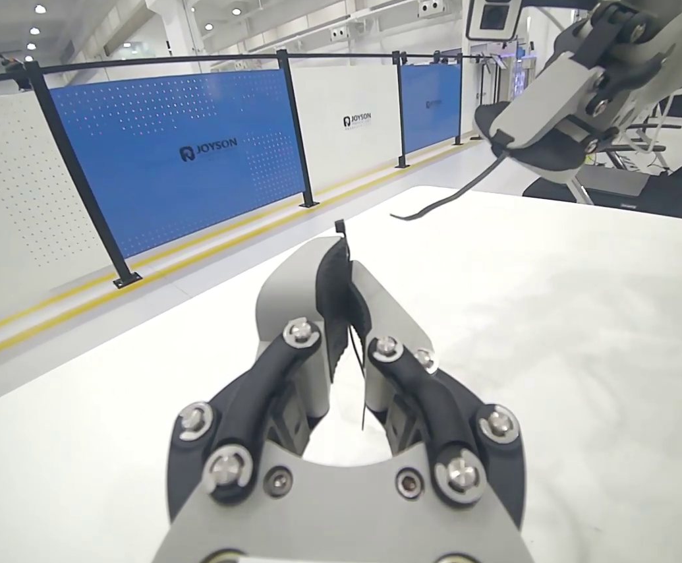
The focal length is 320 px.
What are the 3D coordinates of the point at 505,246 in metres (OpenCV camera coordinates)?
(0.239, -0.051, 0.452)

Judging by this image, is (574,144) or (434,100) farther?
(434,100)

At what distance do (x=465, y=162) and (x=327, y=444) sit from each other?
141.24 inches

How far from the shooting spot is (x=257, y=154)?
2.219 meters

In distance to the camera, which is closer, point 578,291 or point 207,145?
point 578,291

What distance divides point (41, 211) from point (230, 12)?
5.282 metres

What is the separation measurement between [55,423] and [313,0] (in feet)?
20.391

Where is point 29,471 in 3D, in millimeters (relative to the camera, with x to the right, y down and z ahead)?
(-249, 153, 239)

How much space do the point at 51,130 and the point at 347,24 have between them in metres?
4.780

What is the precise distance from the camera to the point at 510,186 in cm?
237.4

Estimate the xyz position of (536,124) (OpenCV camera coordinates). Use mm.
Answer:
(86, -69, 132)

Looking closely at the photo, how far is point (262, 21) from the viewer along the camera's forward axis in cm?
483.6

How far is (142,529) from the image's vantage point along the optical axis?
199 millimetres

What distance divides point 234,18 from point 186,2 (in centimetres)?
104.1

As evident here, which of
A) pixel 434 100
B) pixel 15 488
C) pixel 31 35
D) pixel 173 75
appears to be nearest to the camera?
pixel 15 488

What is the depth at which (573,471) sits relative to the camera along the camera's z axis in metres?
0.197

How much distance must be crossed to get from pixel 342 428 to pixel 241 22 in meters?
6.657

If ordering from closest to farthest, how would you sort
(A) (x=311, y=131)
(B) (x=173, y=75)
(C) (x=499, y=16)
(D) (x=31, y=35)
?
1. (C) (x=499, y=16)
2. (B) (x=173, y=75)
3. (A) (x=311, y=131)
4. (D) (x=31, y=35)

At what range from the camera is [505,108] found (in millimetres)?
145

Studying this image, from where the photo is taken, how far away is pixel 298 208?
2.649 m

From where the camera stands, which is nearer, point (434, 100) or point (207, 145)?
point (207, 145)

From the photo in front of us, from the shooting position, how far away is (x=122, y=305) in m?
1.660

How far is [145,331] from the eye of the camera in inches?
15.18
